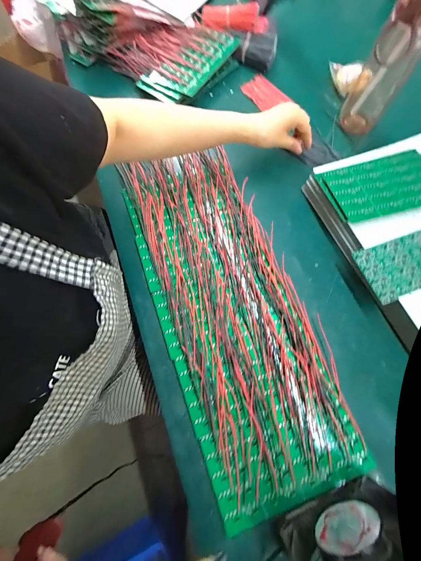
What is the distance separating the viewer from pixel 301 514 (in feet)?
0.880

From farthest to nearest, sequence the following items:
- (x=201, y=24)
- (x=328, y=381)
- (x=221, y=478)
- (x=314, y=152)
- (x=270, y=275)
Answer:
(x=201, y=24)
(x=314, y=152)
(x=270, y=275)
(x=328, y=381)
(x=221, y=478)

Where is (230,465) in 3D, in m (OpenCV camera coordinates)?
(0.024, 0.222, 0.291)

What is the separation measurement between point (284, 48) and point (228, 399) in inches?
30.01

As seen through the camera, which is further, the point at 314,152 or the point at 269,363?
the point at 314,152

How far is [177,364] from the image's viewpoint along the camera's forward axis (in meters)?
0.331

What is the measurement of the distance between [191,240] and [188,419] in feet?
0.846

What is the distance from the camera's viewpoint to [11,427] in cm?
19.3

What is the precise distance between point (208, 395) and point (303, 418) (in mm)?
124

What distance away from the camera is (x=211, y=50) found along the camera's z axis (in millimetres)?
504

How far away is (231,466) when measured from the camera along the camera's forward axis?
0.953ft

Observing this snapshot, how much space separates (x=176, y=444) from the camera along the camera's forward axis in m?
0.304

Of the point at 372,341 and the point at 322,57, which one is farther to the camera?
the point at 322,57

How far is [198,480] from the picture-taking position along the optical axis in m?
0.290

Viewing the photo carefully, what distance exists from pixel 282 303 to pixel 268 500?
23.5 cm

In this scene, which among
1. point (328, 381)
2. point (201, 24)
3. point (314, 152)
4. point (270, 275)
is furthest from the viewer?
point (201, 24)

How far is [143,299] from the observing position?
0.367 m

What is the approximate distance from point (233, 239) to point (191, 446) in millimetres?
297

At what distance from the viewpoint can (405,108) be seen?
57.2cm

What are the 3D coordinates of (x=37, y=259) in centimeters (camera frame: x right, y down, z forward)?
(-12.9, -1.5, 18.1)

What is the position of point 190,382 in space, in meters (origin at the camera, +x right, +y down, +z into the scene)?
(-0.026, 0.136, 0.324)

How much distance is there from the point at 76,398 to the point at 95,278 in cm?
12.1

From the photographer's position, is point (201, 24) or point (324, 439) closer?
point (324, 439)
